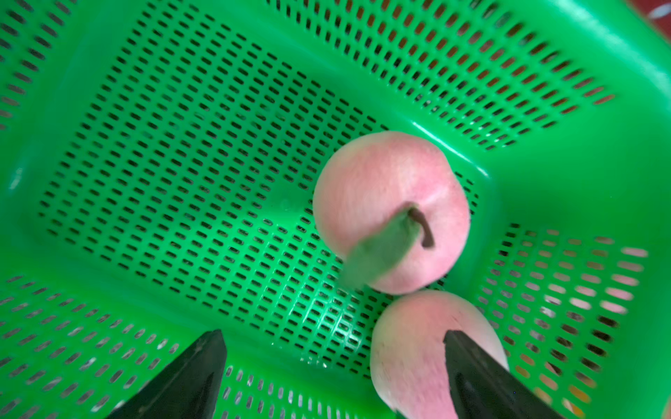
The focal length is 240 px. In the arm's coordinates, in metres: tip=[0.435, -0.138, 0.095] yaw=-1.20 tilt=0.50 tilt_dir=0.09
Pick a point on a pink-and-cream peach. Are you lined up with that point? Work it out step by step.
Pink-and-cream peach: pixel (410, 363)
Going straight down, the gripper lands at: (317, 283)
Error right in the picture: about 0.043 m
Error up in the picture: about -0.024 m
Picture right, in the arm's axes = (cos(yaw), sin(yaw)) = (cos(-1.20), sin(-1.20)) = (0.362, -0.932)
Picture up, in the arm's axes = (-sin(yaw), cos(yaw)) = (0.932, 0.362)
Move = error right * picture right + error up * picture up = 0.043 * (0.362, -0.932) + (-0.024) * (0.932, 0.362) = (-0.007, -0.049) m
New position = tip + move = (0.435, -0.138) + (-0.007, -0.049) = (0.428, -0.187) m
Length of the move = sqrt((-0.007)^2 + (-0.049)^2) = 0.049 m
Lined up (within 0.02 m)? 0.049 >= 0.02, so no
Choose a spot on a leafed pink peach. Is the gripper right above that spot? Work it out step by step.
Leafed pink peach: pixel (390, 210)
Going straight down, the gripper lands at: (317, 283)
Error right in the picture: about 0.027 m
Error up in the picture: about 0.050 m
Picture right, in the arm's axes = (cos(yaw), sin(yaw)) = (cos(-1.20), sin(-1.20)) = (0.362, -0.932)
Picture up, in the arm's axes = (-sin(yaw), cos(yaw)) = (0.932, 0.362)
Move = error right * picture right + error up * picture up = 0.027 * (0.362, -0.932) + 0.050 * (0.932, 0.362) = (0.056, -0.007) m
New position = tip + move = (0.435, -0.138) + (0.056, -0.007) = (0.491, -0.145) m
Length of the move = sqrt(0.056^2 + (-0.007)^2) = 0.056 m
Lined up (within 0.02 m)? 0.056 >= 0.02, so no
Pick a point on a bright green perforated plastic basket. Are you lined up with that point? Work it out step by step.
Bright green perforated plastic basket: pixel (581, 174)
Going straight down, the gripper lands at: (317, 283)
Error right in the picture: about 0.156 m
Error up in the picture: about 0.069 m
Picture right, in the arm's axes = (cos(yaw), sin(yaw)) = (cos(-1.20), sin(-1.20)) = (0.362, -0.932)
Picture up, in the arm's axes = (-sin(yaw), cos(yaw)) = (0.932, 0.362)
Move = error right * picture right + error up * picture up = 0.156 * (0.362, -0.932) + 0.069 * (0.932, 0.362) = (0.121, -0.120) m
New position = tip + move = (0.435, -0.138) + (0.121, -0.120) = (0.556, -0.258) m
Length of the move = sqrt(0.121^2 + (-0.120)^2) = 0.170 m
Lined up (within 0.02 m)? 0.170 >= 0.02, so no
